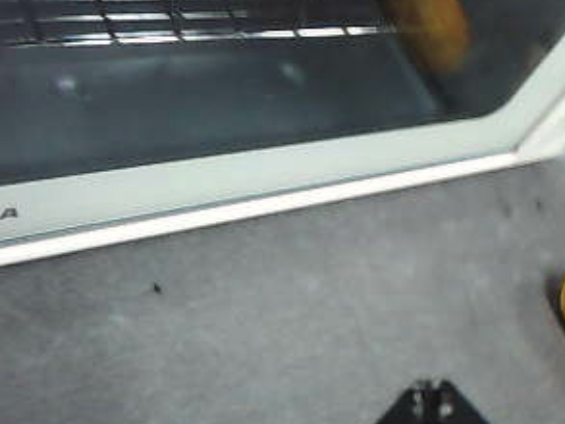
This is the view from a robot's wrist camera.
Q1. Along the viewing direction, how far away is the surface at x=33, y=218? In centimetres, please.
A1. The depth is 30.6 centimetres.

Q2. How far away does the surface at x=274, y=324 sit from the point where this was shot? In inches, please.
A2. It's roughly 14.6 inches from the lens.

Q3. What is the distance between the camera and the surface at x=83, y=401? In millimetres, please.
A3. The depth is 327 millimetres.

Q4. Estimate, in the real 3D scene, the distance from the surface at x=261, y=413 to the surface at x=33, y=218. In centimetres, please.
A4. Straight line: 11.1 centimetres.

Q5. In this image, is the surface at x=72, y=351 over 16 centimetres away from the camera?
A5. yes

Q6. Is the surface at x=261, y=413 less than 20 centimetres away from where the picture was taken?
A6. no

